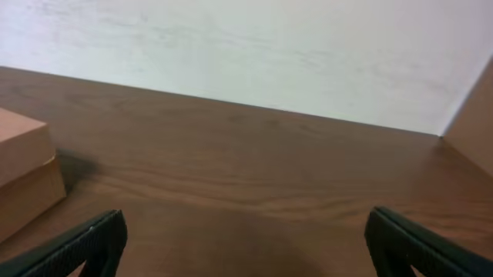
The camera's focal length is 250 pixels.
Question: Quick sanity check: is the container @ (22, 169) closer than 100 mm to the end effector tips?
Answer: No

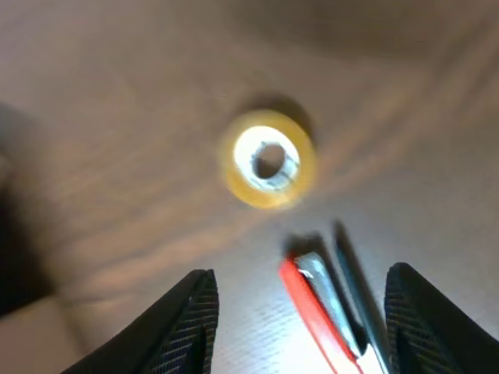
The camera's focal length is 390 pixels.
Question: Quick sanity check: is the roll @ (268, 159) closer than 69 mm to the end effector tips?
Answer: No

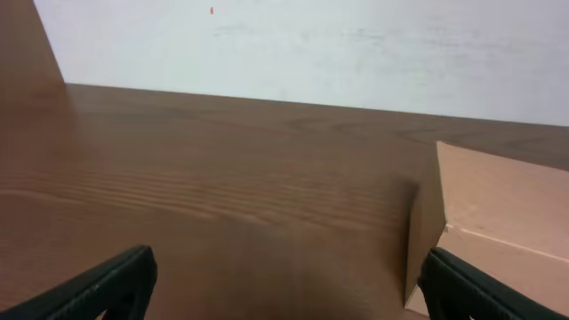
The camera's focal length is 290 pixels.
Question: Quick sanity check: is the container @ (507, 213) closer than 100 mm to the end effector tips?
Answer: No

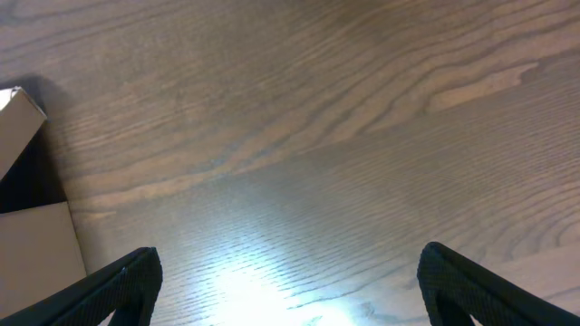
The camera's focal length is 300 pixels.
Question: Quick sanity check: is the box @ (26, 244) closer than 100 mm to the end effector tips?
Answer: No

